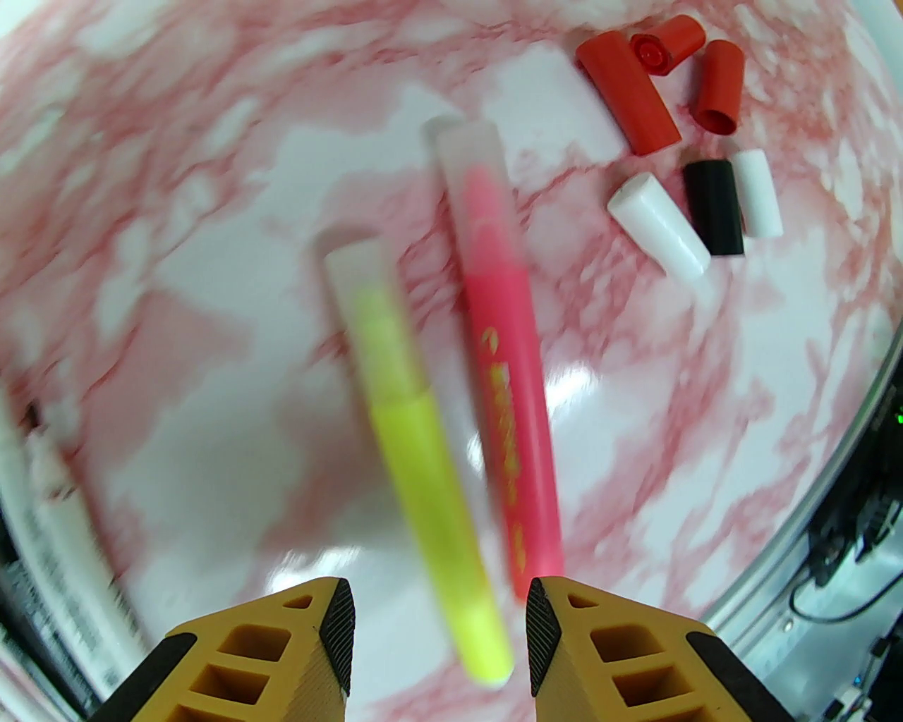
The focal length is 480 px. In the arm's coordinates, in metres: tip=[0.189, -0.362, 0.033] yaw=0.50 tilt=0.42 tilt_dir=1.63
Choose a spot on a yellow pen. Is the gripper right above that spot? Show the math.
Yellow pen: pixel (424, 466)
Where the gripper would land: (391, 526)
Gap right in the picture ≈ 0.007 m
Gap up in the picture ≈ 0.020 m
Picture right, in the arm's axes = (cos(yaw), sin(yaw)) = (cos(0.50), sin(0.50)) = (0.878, 0.479)
Picture up, in the arm's axes = (-sin(yaw), cos(yaw)) = (-0.479, 0.878)
Move = gap right · picture right + gap up · picture up = 0.007 · (0.878, 0.479) + 0.020 · (-0.479, 0.878) = (-0.003, 0.021) m
New position = tip + move = (0.189, -0.362) + (-0.003, 0.021) = (0.186, -0.341) m
Distance to move = √((-0.003)² + 0.021²) = 0.021 m
Lined up (within 0.02 m)? 0.021 ≥ 0.02, so no
